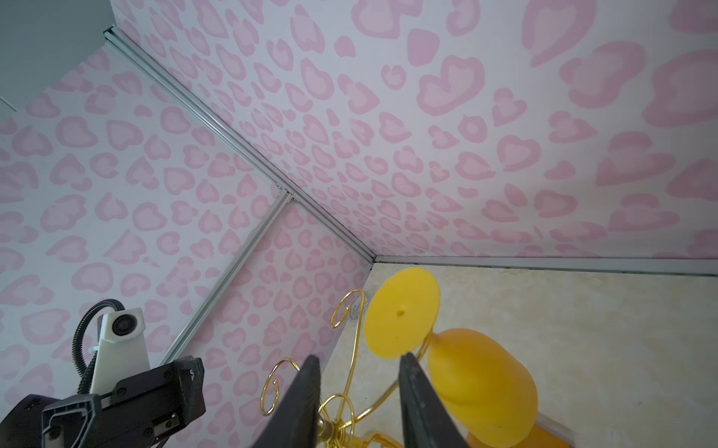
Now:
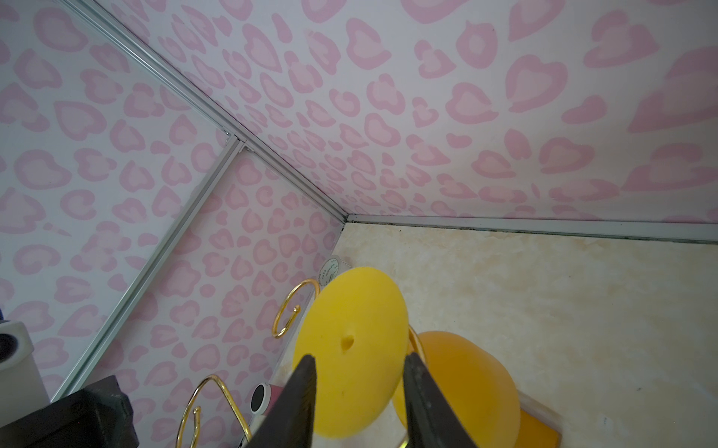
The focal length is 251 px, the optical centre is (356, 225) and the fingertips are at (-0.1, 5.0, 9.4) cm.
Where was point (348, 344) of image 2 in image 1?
[400, 313]
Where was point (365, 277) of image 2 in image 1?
[412, 274]
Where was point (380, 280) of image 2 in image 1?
[424, 276]
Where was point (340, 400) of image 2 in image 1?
[395, 341]
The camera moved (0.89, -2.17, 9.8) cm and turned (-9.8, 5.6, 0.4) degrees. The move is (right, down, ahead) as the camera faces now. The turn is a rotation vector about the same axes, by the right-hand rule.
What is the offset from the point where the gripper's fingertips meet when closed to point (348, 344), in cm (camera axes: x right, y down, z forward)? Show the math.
In image 1: (400, 313)
Lens distortion: small
With the camera's turn undone = (400, 313) rotated by (9.8, -5.6, -0.4) degrees = (374, 266)
Disparity in y = 266 - 344 = -78 px
Pixels from centre = 266 - 225 = 41 px
Depth = (focal length * move down - pixels from centre * move ahead) / disparity = (251 * (-2.17) - 41 * 9.8) / (-78) = (-544.67 - 401.8) / (-78) = -946.47 / (-78) = 12.1 cm
Right of the camera ~ -0.4 cm
Down from the camera ~ 5.4 cm
From the fingertips = (right, down, depth) - fingertips = (-0.4, 5.4, 12.1) - (-0.1, 5.0, 9.4) = (-0.3, 0.4, 2.7) cm
Between the fingers? no
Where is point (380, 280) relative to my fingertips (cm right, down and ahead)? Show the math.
In image 1: (424, 276)
Lens distortion: small, but non-square pixels can throw off triangulation
Estimated depth ~ 13.2 cm
Right of the camera ~ 1.3 cm
Down from the camera ~ 2.7 cm
From the fingertips = (right, down, depth) - fingertips = (1.3, 2.7, 13.2) - (-0.1, 5.0, 9.4) = (1.4, -2.3, 3.8) cm
Between the fingers? no
